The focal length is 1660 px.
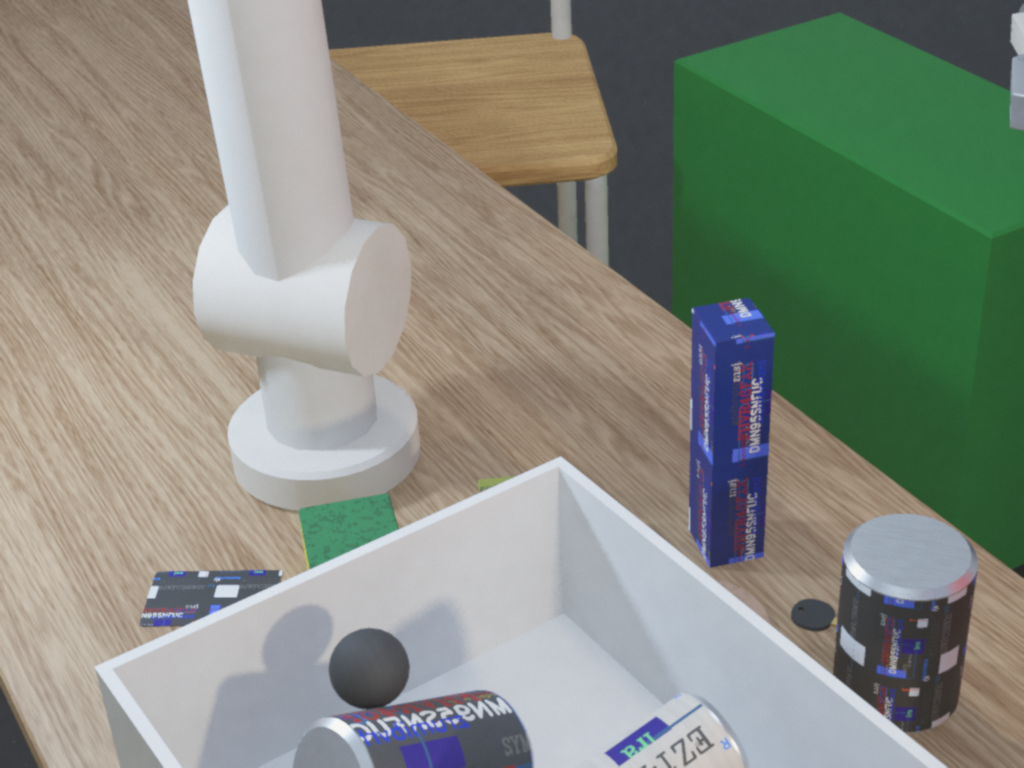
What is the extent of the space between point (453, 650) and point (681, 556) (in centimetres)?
17.4

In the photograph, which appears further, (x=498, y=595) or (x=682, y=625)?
(x=498, y=595)

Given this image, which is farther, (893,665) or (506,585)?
(506,585)

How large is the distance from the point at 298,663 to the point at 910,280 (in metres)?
1.128

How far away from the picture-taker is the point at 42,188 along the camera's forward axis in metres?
1.603

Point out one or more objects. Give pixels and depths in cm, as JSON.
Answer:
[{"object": "box", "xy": [729, 430], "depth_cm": 103.4}, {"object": "ball", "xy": [369, 668], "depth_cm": 85.9}]

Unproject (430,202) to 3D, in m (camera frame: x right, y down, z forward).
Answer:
(-0.076, -0.168, 1.541)

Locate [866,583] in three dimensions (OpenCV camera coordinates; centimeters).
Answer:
(19.5, 11.0, 91.4)

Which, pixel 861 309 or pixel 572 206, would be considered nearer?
pixel 861 309

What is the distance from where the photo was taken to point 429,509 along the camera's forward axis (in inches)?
45.65

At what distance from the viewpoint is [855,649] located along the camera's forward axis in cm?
94.4

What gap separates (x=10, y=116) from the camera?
5.731 feet

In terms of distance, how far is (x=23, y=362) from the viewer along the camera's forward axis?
4.408 feet

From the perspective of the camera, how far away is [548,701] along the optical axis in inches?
39.17

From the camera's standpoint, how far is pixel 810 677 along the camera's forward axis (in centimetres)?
84.3

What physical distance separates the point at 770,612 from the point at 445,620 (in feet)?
0.696

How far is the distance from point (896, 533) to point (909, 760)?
178mm

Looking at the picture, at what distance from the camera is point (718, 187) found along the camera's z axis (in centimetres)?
216.0
